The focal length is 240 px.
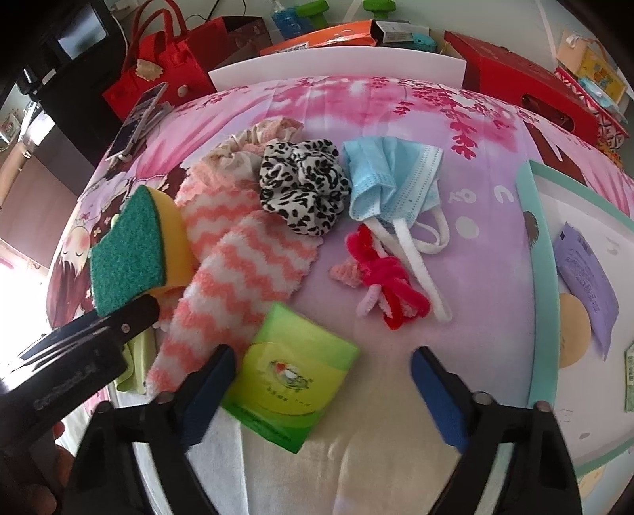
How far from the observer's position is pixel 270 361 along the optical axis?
106 mm

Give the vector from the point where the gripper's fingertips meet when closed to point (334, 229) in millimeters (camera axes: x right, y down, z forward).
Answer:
(7, -69, 26)

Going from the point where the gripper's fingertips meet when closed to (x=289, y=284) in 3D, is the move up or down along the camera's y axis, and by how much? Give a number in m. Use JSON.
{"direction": "up", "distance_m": 0.034}

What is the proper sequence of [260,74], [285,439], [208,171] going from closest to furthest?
[285,439]
[208,171]
[260,74]

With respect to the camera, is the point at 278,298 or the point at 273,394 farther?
the point at 278,298

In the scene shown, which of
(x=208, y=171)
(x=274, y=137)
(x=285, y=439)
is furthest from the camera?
(x=274, y=137)

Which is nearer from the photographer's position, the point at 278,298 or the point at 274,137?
the point at 278,298

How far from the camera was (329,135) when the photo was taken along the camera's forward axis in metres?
0.193

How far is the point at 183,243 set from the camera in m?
0.125

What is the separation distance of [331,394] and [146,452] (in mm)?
161

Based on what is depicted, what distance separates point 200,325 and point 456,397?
0.113 meters

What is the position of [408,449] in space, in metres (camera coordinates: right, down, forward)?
(0.047, 0.092, 0.102)

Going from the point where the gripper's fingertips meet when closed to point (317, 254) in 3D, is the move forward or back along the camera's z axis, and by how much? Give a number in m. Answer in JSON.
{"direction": "forward", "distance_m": 0.021}

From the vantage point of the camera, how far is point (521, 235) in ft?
0.443

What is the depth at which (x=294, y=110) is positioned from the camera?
0.712 ft

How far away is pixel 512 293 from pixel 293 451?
15.7cm

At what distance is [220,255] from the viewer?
0.119 meters

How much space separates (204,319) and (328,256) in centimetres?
8.1

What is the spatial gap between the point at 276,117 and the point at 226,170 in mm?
124

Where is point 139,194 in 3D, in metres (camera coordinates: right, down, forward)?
(-0.111, -0.052, 0.112)

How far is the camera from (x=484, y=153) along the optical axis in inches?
6.59

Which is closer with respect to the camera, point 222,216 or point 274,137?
point 222,216

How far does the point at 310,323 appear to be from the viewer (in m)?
0.110

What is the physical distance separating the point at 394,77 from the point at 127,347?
44.3cm

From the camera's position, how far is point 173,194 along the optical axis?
19.6 cm

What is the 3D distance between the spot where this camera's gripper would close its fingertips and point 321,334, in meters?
0.023

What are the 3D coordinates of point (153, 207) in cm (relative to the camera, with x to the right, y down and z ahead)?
(-9.7, -4.1, 11.2)
